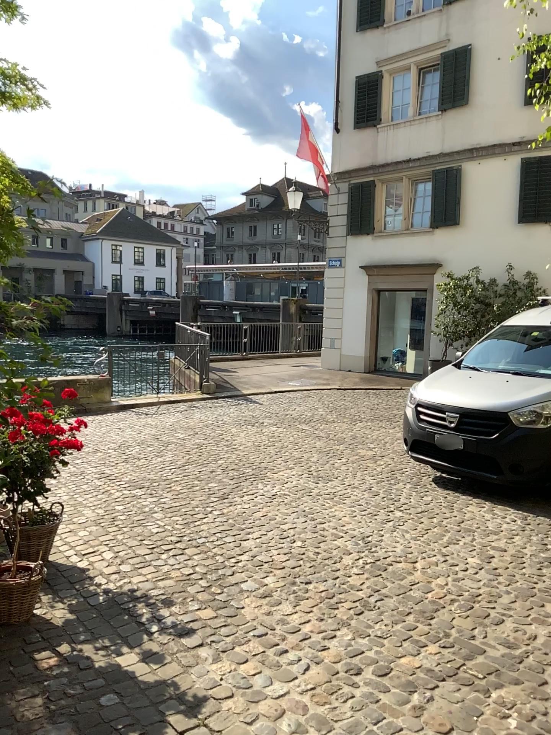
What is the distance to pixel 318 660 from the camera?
271 centimetres

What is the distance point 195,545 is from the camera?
4.08 metres

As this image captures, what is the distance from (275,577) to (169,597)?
0.64m

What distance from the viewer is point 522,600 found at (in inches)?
132

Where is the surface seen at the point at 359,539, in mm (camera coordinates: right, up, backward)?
(567, -1206, -4219)

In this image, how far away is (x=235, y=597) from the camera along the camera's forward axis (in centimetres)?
334

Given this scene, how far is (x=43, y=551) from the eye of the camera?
3295 millimetres

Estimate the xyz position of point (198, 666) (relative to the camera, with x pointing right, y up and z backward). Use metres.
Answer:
(-0.35, -1.33, -2.70)

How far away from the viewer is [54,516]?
3357mm

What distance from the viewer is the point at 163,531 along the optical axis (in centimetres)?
434

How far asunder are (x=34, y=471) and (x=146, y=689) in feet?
4.10

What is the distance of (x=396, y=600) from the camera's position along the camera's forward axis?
3.33 meters

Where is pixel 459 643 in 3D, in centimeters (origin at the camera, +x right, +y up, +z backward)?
(86, -131, -289)

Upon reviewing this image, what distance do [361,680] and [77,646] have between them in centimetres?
133

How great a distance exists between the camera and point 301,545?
4.11m
